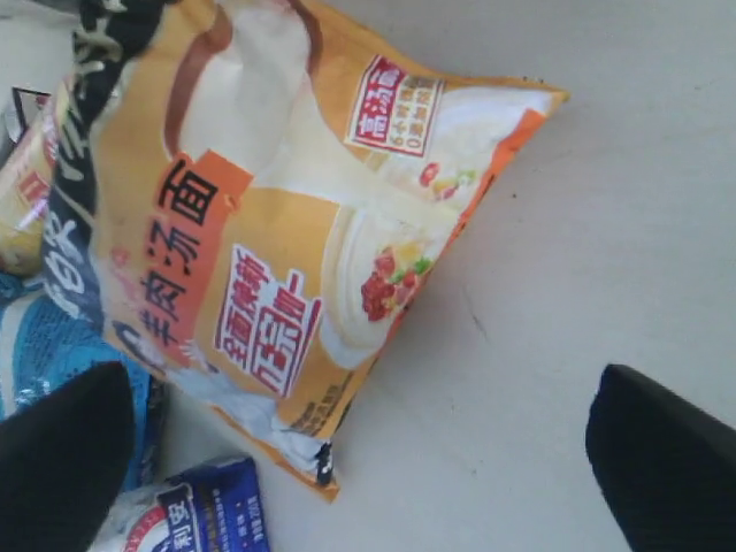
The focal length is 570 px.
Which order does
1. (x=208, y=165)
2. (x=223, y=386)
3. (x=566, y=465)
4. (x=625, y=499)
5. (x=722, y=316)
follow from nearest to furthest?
1. (x=625, y=499)
2. (x=566, y=465)
3. (x=722, y=316)
4. (x=208, y=165)
5. (x=223, y=386)

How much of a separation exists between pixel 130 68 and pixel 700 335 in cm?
16.1

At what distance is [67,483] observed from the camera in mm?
79

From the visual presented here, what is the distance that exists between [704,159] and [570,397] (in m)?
0.071

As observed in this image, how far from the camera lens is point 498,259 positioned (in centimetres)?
17.0

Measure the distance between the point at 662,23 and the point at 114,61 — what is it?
14.3cm

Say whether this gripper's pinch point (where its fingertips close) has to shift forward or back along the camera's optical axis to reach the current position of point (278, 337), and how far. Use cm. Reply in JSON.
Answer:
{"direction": "forward", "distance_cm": 4.5}

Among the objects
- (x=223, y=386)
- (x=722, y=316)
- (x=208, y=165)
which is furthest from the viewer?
(x=223, y=386)

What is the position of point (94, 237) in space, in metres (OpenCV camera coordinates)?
(-0.083, -0.005, 0.174)

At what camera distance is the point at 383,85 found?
140mm

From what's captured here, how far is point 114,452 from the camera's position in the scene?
0.298 ft

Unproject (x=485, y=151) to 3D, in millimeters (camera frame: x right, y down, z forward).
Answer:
(29, -25, 138)

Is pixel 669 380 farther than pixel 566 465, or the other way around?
pixel 669 380

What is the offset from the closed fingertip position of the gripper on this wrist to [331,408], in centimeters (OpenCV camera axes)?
(-1.0, 1.8, 6.0)

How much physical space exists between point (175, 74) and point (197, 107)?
0.012 metres

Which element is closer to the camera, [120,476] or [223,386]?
[120,476]

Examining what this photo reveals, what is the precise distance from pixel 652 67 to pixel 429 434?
12.5 centimetres

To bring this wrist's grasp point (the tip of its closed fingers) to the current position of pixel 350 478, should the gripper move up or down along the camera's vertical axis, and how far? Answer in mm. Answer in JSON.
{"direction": "down", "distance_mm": 52}

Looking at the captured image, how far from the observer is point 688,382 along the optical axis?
135mm

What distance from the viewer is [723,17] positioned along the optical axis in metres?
0.131

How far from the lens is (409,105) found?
0.455 ft

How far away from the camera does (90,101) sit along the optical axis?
15.9 cm

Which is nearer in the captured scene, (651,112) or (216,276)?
(651,112)

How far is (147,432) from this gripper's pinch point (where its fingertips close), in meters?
0.043

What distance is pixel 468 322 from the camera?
0.177m

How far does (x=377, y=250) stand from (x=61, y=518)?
92 millimetres

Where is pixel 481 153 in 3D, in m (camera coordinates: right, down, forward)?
(0.028, -0.024, 0.138)
